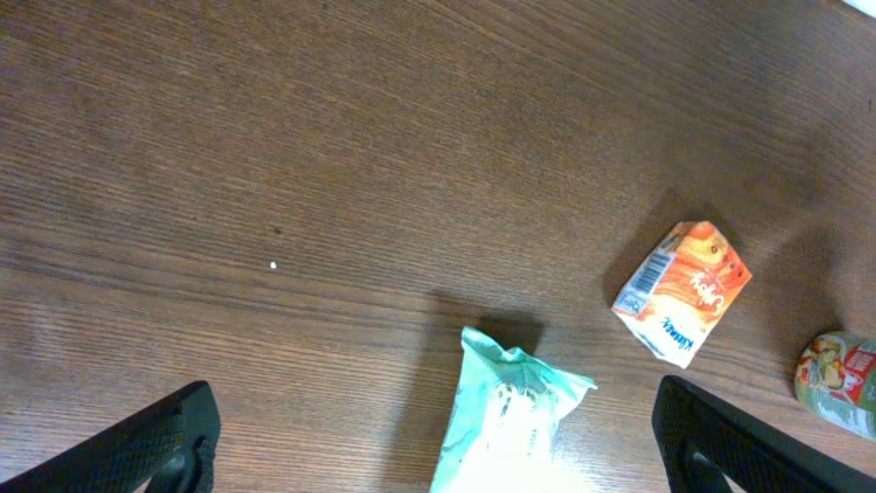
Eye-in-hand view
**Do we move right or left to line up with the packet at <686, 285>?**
Right, as far as I can tell.

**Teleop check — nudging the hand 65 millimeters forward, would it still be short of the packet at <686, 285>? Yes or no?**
yes

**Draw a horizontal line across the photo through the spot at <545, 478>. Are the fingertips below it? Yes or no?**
No.

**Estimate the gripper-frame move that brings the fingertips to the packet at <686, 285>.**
Move the gripper 145 millimeters right, 61 millimeters down and 151 millimeters forward.

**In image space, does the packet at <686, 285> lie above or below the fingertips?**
The packet at <686, 285> appears above the fingertips in the photo.

